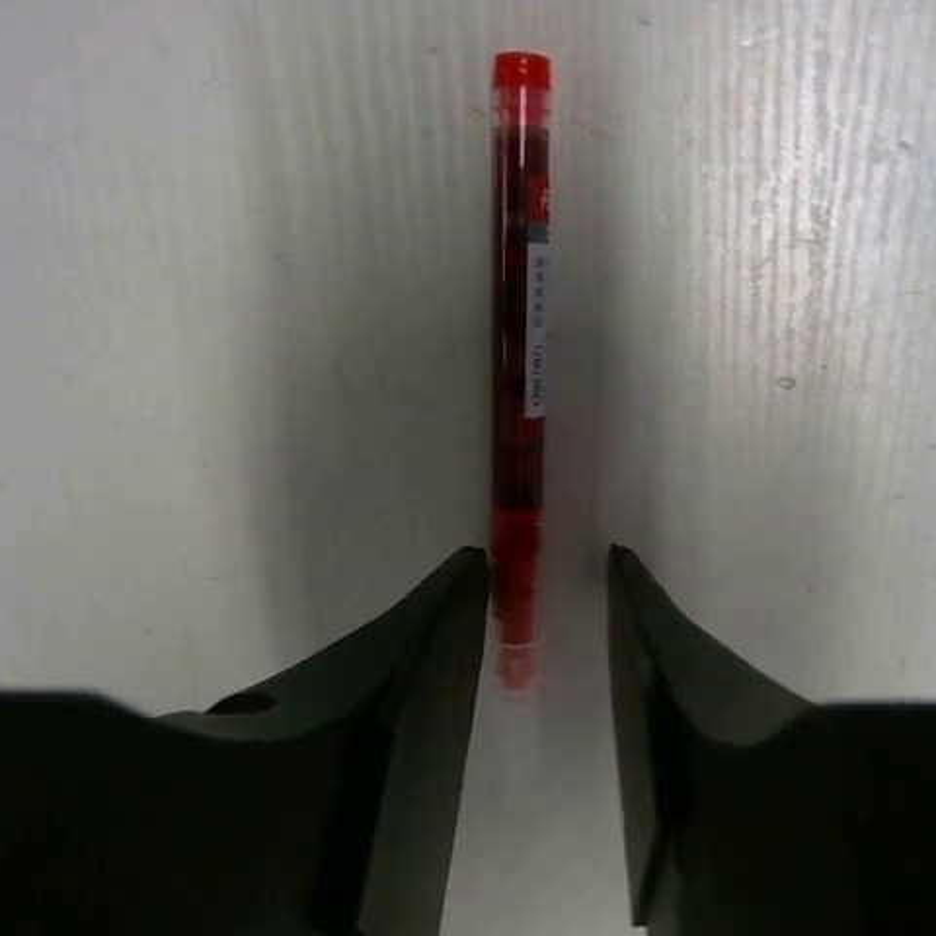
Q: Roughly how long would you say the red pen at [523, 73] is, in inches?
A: 4.7 inches
